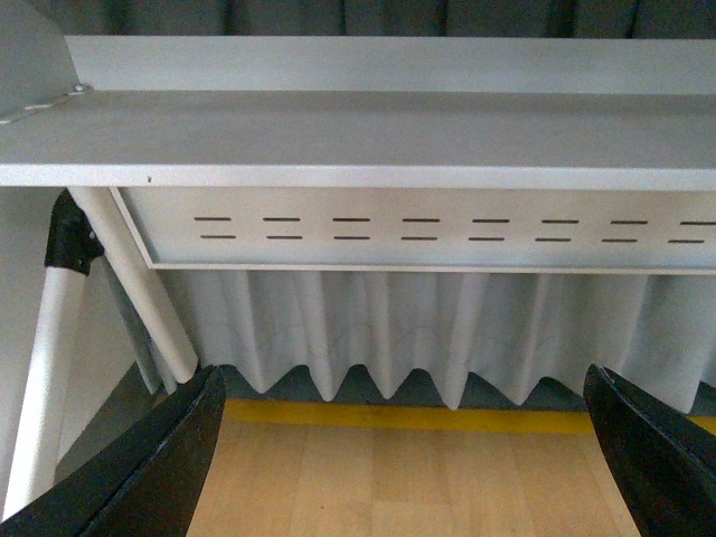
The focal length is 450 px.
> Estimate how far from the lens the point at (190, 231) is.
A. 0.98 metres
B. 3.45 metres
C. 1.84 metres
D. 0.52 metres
D
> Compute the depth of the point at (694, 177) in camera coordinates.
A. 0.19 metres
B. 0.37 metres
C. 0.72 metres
B
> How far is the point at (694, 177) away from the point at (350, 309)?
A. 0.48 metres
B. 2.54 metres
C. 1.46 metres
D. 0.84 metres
A
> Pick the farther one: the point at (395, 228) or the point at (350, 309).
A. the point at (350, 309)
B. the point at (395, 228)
A
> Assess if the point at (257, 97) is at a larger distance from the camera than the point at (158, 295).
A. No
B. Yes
A
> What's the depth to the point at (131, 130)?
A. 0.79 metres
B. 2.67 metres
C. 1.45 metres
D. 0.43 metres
D
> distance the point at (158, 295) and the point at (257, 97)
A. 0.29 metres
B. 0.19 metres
A
